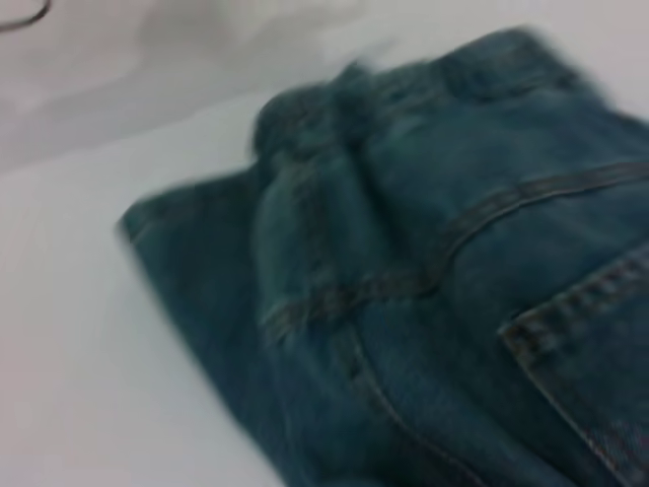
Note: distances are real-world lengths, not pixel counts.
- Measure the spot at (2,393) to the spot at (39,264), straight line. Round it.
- 8 cm
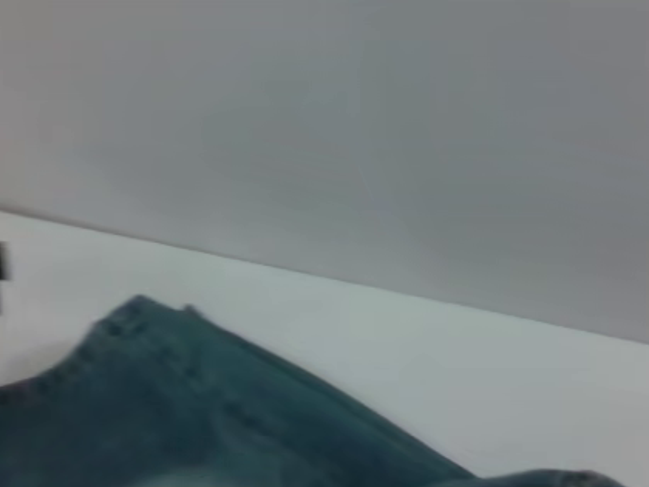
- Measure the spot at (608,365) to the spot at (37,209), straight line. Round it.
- 47 cm
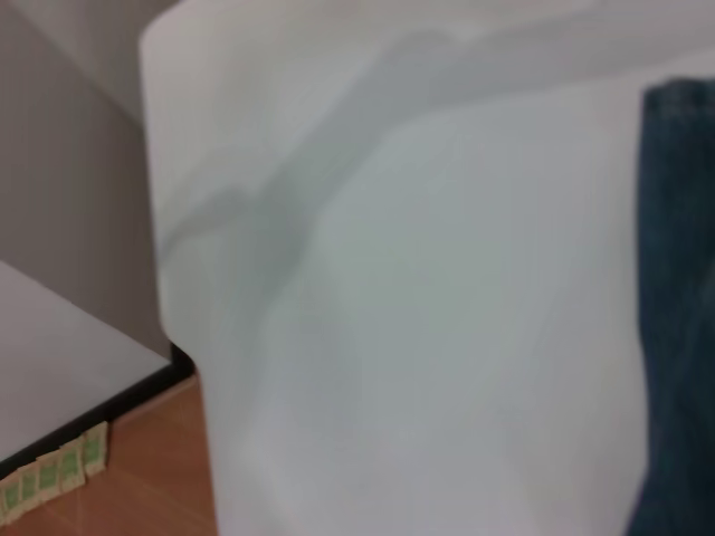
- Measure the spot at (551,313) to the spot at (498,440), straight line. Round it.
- 6 cm
